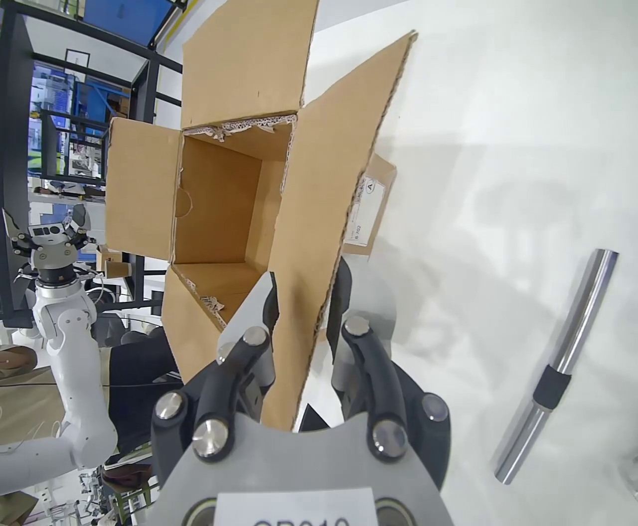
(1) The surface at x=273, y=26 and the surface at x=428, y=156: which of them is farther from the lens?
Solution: the surface at x=428, y=156
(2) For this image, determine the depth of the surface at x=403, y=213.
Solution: 28.9 centimeters
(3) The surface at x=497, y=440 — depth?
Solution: 22.2 centimeters
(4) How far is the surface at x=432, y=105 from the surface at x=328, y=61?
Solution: 20.9 centimeters
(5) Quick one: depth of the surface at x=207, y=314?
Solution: 30.0 centimeters
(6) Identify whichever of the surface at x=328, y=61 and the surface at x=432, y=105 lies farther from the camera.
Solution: the surface at x=328, y=61
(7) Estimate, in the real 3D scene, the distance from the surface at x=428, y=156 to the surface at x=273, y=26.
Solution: 19.6 centimeters
